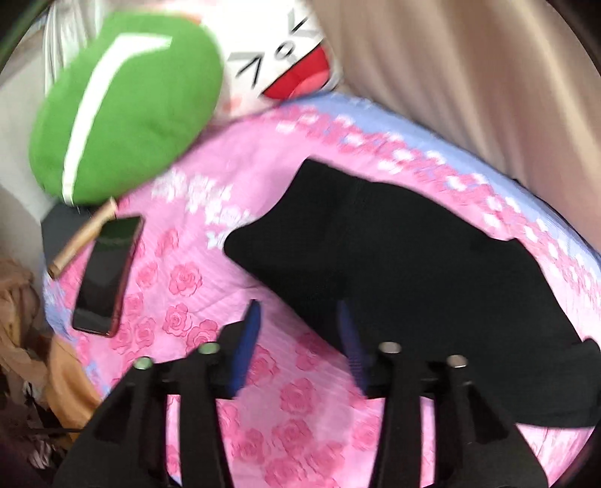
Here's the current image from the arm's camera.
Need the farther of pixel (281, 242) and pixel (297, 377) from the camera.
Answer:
Pixel (281, 242) is deeper.
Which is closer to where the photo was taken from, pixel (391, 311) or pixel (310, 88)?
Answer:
That's pixel (391, 311).
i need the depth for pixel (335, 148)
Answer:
Around 356 millimeters.
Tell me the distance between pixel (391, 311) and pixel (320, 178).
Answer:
Estimated: 160 millimeters.
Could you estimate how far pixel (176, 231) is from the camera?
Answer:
Pixel (176, 231) sits about 247 millimeters away.
